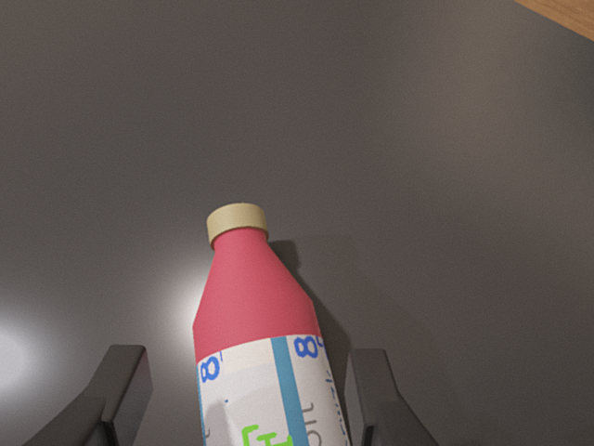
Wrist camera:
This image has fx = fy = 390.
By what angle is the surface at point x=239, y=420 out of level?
14°
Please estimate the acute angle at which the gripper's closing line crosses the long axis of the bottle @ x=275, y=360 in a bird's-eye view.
77°
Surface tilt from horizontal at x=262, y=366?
10°
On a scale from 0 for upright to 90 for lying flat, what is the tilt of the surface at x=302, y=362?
47°
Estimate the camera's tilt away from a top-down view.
28°
